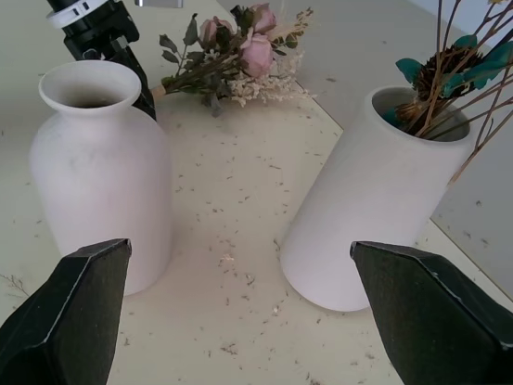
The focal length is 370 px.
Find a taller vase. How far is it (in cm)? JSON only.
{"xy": [99, 154], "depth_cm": 17.2}
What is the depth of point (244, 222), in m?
0.313
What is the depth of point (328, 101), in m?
0.454
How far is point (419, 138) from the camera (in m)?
0.173
